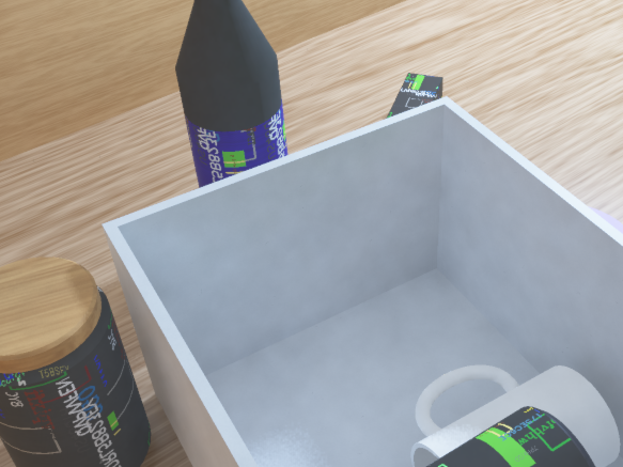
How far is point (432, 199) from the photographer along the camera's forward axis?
2.132 feet

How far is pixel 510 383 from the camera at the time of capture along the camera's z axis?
21.97 inches

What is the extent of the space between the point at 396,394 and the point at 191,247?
18.8 centimetres

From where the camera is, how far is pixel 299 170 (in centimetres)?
56.3

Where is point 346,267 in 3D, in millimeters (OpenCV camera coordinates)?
(28, 27, 647)

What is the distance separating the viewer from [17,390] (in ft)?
1.58

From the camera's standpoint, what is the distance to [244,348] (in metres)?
0.64

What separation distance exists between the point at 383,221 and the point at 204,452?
0.764 ft

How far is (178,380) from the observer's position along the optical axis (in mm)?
468

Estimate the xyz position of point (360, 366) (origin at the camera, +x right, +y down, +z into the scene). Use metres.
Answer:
(0.038, 0.101, 0.634)

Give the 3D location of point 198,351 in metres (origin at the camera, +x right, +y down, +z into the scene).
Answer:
(-0.083, 0.086, 0.618)

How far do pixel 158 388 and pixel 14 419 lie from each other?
0.11m

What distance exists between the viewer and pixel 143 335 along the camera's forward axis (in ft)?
1.79

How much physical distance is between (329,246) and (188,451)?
0.18 m

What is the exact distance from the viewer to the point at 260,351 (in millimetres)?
652

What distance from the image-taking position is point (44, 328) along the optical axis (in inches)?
18.97
